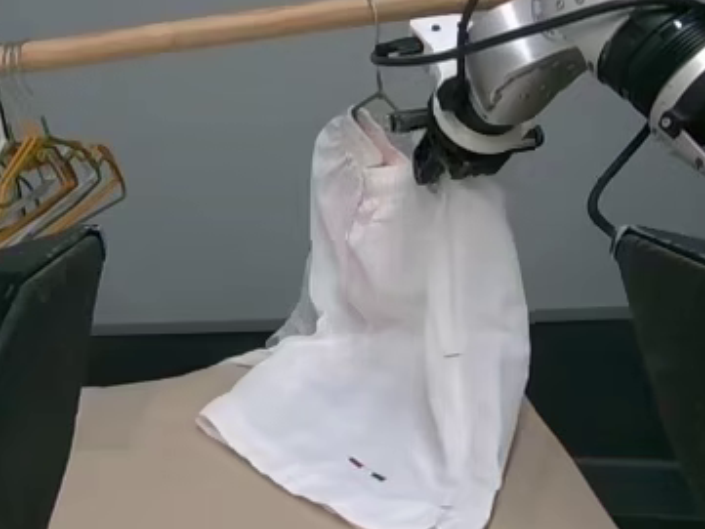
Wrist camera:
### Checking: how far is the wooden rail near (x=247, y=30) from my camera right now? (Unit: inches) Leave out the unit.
25.8

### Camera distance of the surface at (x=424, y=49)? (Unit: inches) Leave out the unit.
19.9

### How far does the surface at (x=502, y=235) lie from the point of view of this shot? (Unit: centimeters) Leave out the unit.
56.9

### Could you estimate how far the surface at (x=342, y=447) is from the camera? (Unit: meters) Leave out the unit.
0.557

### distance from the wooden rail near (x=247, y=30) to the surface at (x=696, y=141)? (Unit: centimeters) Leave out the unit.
40.2

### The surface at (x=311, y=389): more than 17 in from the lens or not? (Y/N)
Y

